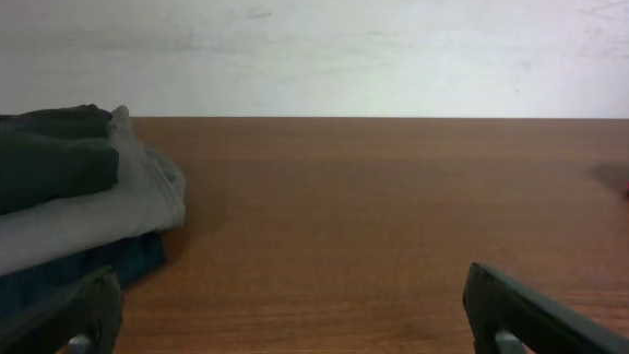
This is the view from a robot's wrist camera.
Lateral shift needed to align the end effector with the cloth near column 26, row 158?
That's 0.209 meters to the left.
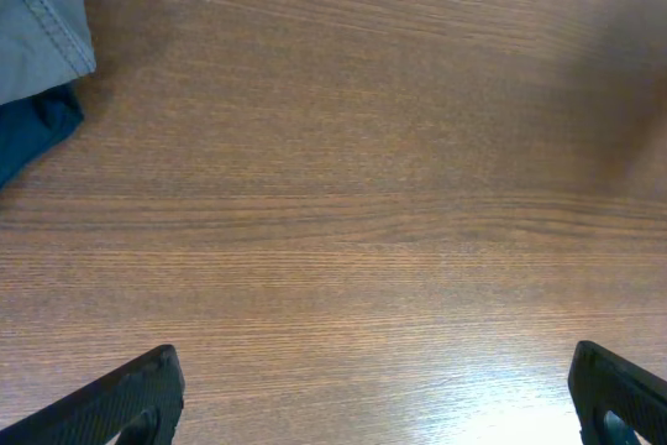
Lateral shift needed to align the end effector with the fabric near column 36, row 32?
That's 0.176 meters to the left.
